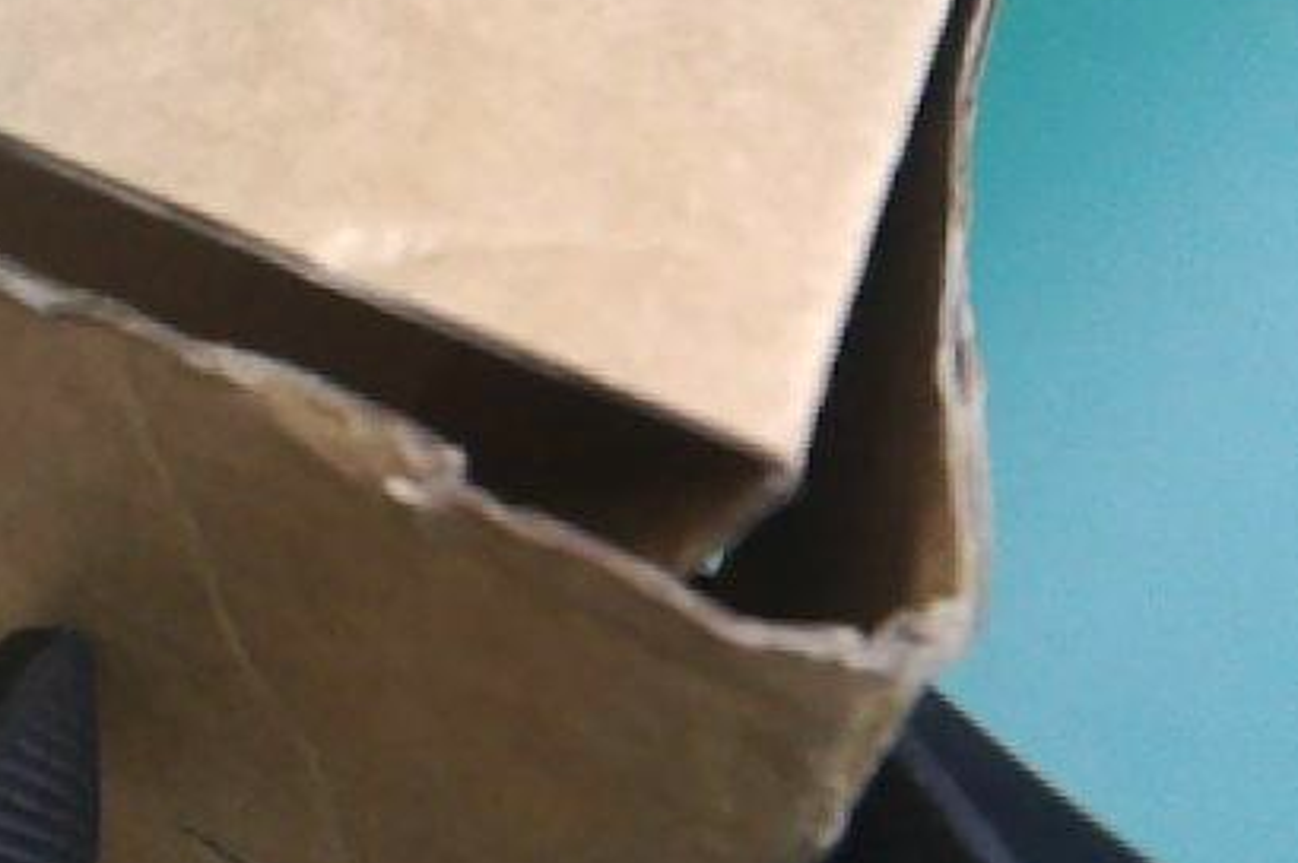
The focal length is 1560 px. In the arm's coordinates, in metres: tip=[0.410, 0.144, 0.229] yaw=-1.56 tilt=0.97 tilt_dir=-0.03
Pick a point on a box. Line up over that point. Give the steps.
Box: at (274, 166)
Spot straight below the gripper: (445, 744)
Error right in the picture: about -0.015 m
Error up in the picture: about 0.021 m
Picture right, in the arm's axes = (cos(yaw), sin(yaw)) = (cos(-1.56), sin(-1.56)) = (0.011, -1.000)
Picture up, in the arm's axes = (-sin(yaw), cos(yaw)) = (1.000, 0.011)
Move = error right * picture right + error up * picture up = -0.015 * (0.011, -1.000) + 0.021 * (1.000, 0.011) = (0.021, 0.015) m
New position = tip + move = (0.410, 0.144) + (0.021, 0.015) = (0.431, 0.159) m
Distance to move = sqrt(0.021^2 + 0.015^2) = 0.026 m
Lined up before the move (within 0.02 m)? 0.026 >= 0.02, so no
